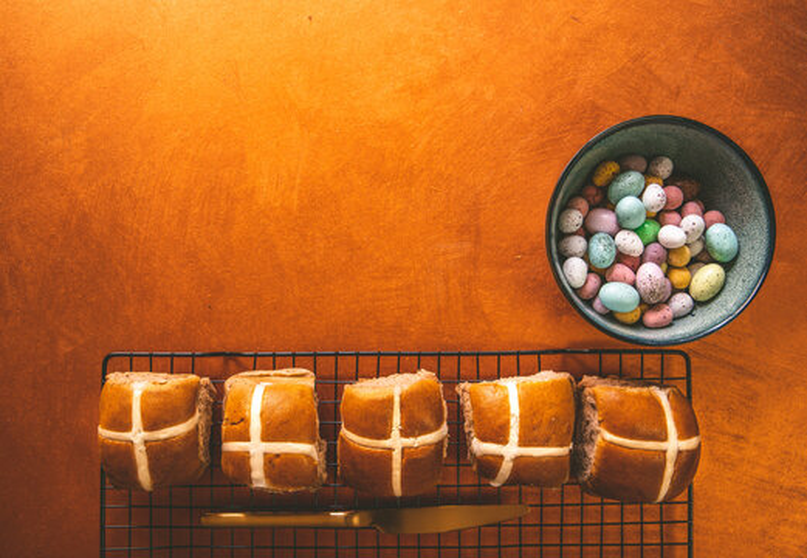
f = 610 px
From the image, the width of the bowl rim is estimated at 14.6 cm.
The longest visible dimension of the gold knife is 23.1 cm.
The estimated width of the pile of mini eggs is 11.8 cm.
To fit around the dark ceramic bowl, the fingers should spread 15.3 cm.
